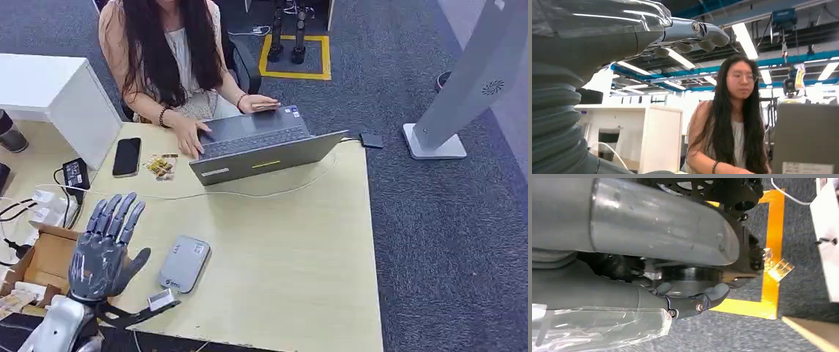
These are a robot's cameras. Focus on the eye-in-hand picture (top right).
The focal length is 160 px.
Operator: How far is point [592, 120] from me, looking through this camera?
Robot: 1037 mm.
